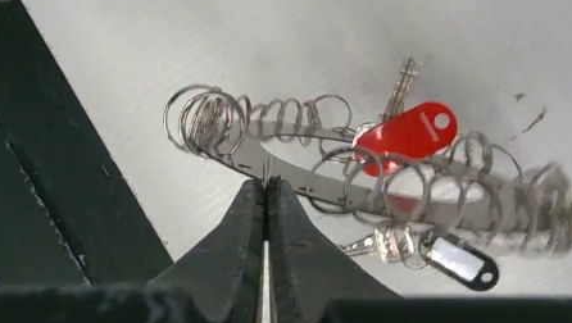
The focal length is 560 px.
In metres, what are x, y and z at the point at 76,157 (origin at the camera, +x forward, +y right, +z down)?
(0.371, -0.142, -0.003)

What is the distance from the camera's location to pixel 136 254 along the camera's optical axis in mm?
370

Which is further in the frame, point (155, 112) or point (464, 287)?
point (155, 112)

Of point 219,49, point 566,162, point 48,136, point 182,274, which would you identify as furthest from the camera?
point 48,136

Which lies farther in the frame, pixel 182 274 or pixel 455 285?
pixel 455 285

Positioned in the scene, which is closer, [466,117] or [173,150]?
[466,117]

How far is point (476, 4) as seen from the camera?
12.23 inches

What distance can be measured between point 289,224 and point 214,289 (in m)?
0.032

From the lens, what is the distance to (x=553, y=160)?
313 mm

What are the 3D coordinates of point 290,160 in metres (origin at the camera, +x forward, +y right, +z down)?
(0.338, 0.003, -0.001)

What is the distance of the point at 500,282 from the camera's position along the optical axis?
1.071 ft

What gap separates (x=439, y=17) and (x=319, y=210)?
133 millimetres

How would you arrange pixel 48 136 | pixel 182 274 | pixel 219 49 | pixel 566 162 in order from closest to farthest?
pixel 182 274 → pixel 566 162 → pixel 219 49 → pixel 48 136

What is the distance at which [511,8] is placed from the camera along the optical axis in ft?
1.009

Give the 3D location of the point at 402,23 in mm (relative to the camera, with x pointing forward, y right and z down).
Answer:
(320, 67, -80)

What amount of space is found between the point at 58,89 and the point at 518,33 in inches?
11.46

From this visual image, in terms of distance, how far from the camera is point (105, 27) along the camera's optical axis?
0.356m

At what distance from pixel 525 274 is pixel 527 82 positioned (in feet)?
0.360

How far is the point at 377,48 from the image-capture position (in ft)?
1.062

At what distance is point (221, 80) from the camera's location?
0.344 meters

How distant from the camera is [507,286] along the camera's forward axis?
326mm

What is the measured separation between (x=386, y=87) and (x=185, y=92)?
126 millimetres

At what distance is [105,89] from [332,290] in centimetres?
31.6
